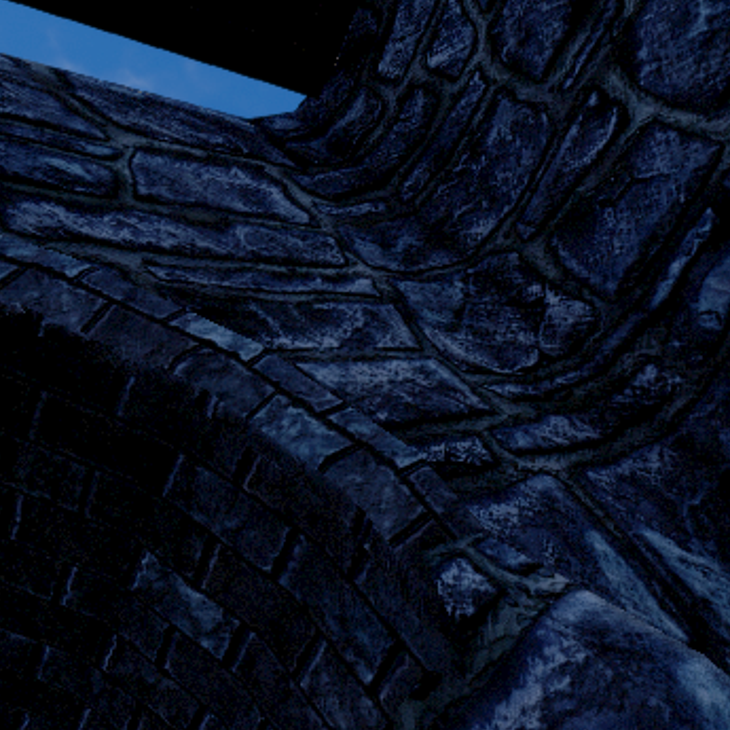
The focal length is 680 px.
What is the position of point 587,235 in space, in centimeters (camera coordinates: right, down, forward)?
(95, -55, 280)

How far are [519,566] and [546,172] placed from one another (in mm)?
2029

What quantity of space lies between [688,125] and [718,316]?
733mm

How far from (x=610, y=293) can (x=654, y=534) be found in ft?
3.47

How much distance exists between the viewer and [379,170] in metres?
3.58

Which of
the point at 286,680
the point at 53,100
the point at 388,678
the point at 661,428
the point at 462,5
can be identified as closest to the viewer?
the point at 388,678

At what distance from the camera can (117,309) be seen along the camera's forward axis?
5.44 ft

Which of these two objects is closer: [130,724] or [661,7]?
[130,724]

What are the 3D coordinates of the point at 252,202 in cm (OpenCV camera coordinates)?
(-47, -71, 290)

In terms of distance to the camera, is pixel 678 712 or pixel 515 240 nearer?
pixel 678 712

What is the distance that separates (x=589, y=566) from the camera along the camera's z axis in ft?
5.84

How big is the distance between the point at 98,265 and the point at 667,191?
6.74 ft

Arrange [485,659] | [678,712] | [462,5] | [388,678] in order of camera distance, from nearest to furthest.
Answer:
[678,712] < [485,659] < [388,678] < [462,5]

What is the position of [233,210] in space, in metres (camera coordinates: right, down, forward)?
(-0.52, -0.63, 2.73)

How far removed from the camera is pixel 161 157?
2.87 metres

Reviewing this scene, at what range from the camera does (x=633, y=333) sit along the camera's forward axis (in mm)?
2622

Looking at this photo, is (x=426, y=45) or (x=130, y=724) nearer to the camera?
(x=130, y=724)

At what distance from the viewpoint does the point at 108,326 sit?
1.59 meters

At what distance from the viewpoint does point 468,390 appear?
2.31 meters

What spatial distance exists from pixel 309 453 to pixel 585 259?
5.88 feet

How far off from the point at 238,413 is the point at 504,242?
1904 mm

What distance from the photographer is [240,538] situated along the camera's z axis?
1611 millimetres

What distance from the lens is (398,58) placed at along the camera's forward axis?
3583 millimetres
